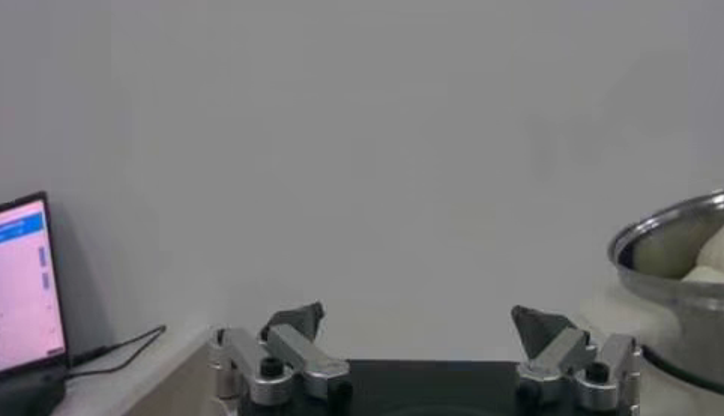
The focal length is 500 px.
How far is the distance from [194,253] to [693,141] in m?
0.720

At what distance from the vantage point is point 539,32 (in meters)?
0.643

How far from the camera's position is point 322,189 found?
28.00 inches

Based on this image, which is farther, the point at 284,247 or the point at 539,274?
the point at 284,247

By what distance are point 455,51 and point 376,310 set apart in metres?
0.379

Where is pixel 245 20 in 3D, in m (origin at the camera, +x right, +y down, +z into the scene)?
(-0.164, -0.266, 0.705)

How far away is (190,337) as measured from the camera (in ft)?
2.307

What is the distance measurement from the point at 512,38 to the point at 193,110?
0.464 meters

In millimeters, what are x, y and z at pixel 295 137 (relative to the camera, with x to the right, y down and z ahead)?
(-94, -100, 710)

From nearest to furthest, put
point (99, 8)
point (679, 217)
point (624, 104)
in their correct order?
1. point (679, 217)
2. point (624, 104)
3. point (99, 8)

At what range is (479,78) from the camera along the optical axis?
0.662 metres

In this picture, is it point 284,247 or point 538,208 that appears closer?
point 538,208

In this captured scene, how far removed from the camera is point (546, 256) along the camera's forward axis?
67.2 cm

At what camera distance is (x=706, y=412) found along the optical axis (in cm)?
31.5

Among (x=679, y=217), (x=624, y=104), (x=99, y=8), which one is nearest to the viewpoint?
(x=679, y=217)

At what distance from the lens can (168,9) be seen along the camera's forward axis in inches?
28.39

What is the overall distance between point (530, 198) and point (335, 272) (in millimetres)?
295

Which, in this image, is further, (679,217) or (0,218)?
(0,218)

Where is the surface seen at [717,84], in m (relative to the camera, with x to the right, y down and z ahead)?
(0.475, -0.164, 0.615)

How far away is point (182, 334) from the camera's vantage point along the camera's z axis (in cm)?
72.4

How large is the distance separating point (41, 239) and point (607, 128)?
81.4 centimetres

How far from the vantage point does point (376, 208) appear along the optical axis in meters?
0.701

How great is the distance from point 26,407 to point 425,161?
0.524 m
